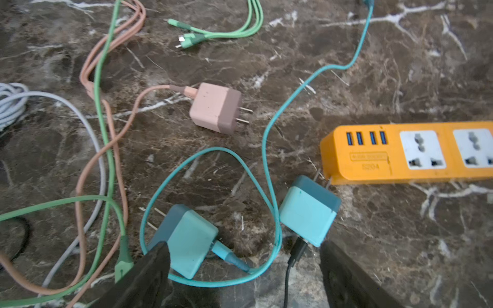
Relative to the end effector, the orange strip located at (400, 154) falls on the right.
The orange strip located at (400, 154) lies at roughly 16 centimeters from the camera.
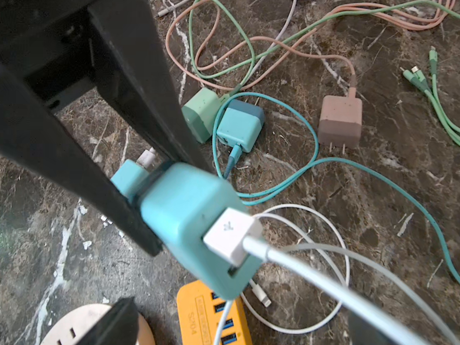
Relative to the end effector, the orange power strip located at (195, 329) falls on the left.
The orange power strip located at (195, 329) lies at roughly 22 centimeters from the camera.
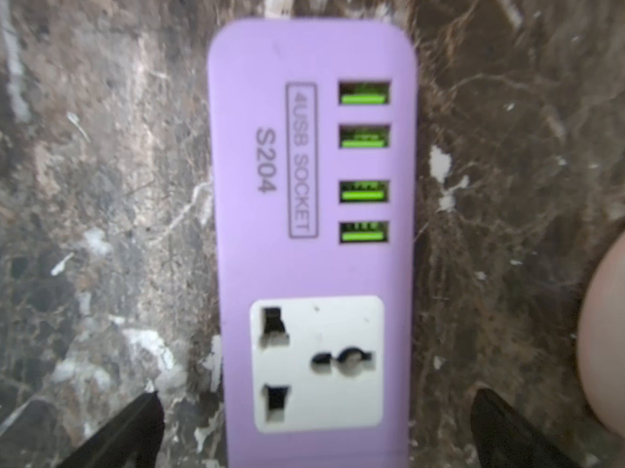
Relative to the end effector, the purple power strip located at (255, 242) falls on the left.
The purple power strip lies at roughly 8 centimeters from the camera.
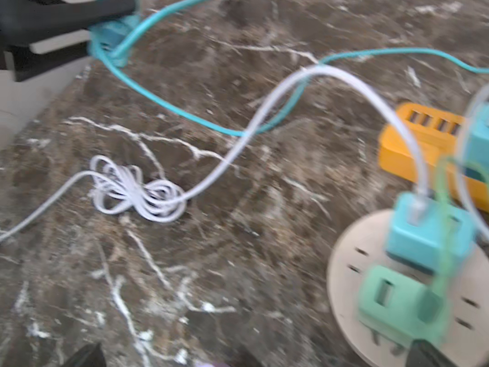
Relative to the end effector, the plug located at (111, 36) falls on the left.
The plug located at (111, 36) lies at roughly 20 centimeters from the camera.
